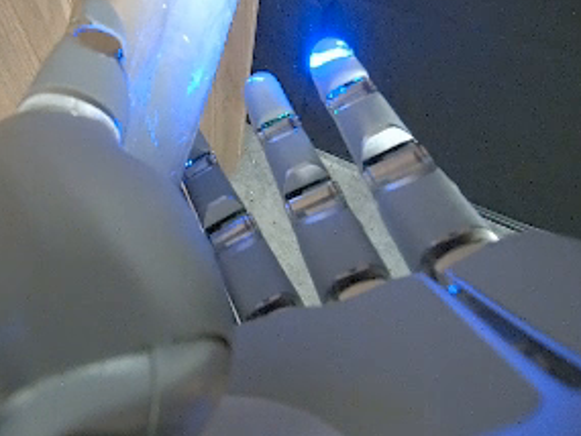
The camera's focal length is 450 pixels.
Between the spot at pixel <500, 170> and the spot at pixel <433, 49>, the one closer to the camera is the spot at pixel <433, 49>.
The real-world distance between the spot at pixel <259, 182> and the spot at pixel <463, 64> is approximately 17.7 inches.
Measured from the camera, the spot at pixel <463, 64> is 31.2 inches away.
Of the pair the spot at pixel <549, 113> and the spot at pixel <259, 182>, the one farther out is the spot at pixel <259, 182>.
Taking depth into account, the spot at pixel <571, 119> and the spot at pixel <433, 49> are 8.5 inches apart.
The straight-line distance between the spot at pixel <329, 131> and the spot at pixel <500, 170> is 12.2 inches.
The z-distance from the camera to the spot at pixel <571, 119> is 31.9 inches.
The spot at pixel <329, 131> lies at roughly 40.6 inches from the camera.
